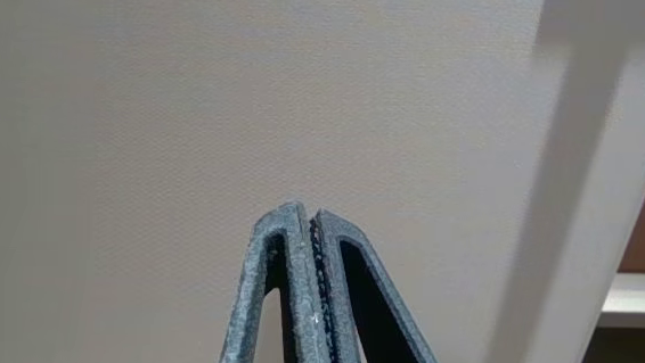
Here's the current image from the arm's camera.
Q: Depth estimate for the point at (80, 215), please.
1) 24 centimeters 2) 13 centimeters 3) 44 centimeters
A: 3
Q: Depth estimate for the point at (40, 88), please.
1) 69 centimeters 2) 40 centimeters
A: 2
Q: Depth estimate for the point at (79, 242), please.
1) 97 centimeters 2) 45 centimeters
A: 2
Q: Depth estimate for the point at (385, 64), please.
1) 61 centimeters 2) 30 centimeters 3) 43 centimeters
A: 3
Q: Depth estimate for the point at (516, 133), please.
1) 95 centimeters 2) 46 centimeters 3) 23 centimeters 4) 11 centimeters
A: 2
Q: Depth estimate for the point at (59, 349), please.
1) 49 centimeters 2) 30 centimeters
A: 1
Q: the depth at the point at (119, 166)?
1) 196 centimeters 2) 43 centimeters 3) 92 centimeters
A: 2
Q: Tell me the distance between the point at (516, 133) and the point at (40, 88).
1) 28 centimeters 2) 16 centimeters
A: 1
